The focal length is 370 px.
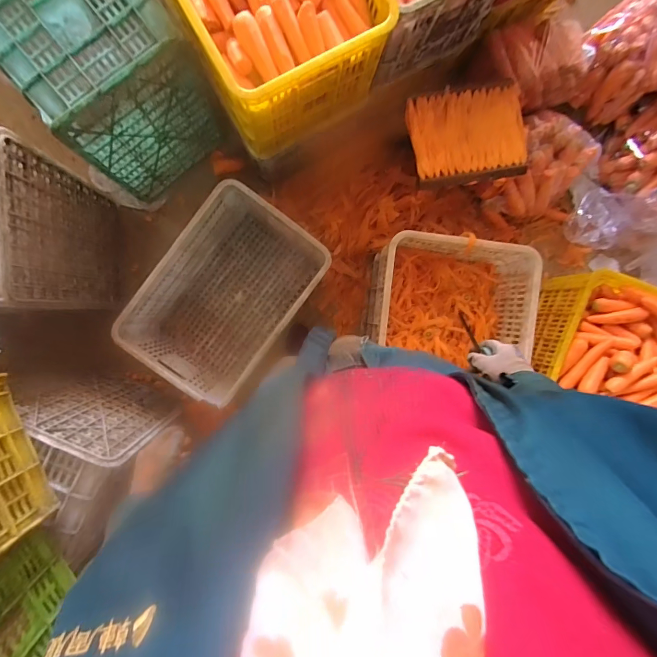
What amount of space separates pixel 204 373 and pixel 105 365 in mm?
347

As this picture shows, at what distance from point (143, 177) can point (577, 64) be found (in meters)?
1.421

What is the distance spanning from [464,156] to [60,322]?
1302 millimetres

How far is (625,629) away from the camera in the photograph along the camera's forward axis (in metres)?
0.127

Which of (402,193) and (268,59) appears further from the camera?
(402,193)

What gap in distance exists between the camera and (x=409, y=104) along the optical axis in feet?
3.471

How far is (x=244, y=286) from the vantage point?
127.4 cm

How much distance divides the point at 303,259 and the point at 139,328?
550mm

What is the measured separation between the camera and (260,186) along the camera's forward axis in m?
1.300

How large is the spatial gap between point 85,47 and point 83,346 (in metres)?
0.800

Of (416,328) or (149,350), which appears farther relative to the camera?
(416,328)

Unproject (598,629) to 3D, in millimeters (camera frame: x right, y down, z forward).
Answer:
(93, 103, 128)

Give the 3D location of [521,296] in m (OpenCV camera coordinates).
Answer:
(0.559, -0.094, 1.086)

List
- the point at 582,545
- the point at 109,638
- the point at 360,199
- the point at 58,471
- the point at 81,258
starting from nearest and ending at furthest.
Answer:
the point at 582,545 → the point at 109,638 → the point at 58,471 → the point at 81,258 → the point at 360,199

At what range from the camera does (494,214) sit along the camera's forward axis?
135.6cm

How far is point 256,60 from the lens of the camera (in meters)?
0.790

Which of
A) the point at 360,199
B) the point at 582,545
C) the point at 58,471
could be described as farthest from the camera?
the point at 360,199

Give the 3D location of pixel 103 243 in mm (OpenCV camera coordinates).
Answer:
(-673, -255, 1123)

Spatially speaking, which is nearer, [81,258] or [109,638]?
[109,638]

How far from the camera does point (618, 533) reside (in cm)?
15.1

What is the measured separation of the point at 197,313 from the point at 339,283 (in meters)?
0.491

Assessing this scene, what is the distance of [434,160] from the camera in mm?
1039

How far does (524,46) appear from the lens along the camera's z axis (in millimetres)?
1187
